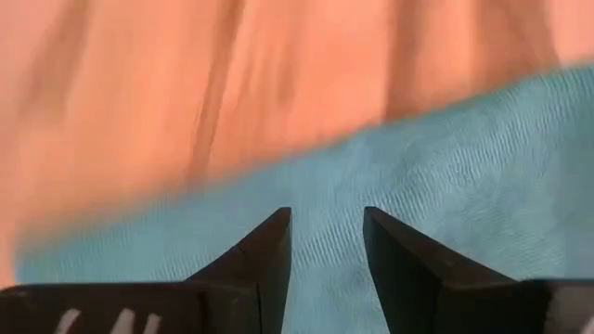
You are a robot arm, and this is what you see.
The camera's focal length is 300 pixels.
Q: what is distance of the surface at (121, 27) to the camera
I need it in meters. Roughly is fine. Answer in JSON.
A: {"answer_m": 0.18}
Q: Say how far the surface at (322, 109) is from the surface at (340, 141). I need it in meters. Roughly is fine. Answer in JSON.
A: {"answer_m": 0.02}
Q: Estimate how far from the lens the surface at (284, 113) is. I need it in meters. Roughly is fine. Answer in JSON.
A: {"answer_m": 0.16}
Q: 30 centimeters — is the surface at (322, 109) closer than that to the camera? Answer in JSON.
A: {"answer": true}
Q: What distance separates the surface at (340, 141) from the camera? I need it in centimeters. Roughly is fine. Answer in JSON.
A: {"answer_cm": 16}
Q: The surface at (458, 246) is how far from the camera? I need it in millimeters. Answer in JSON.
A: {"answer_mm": 138}
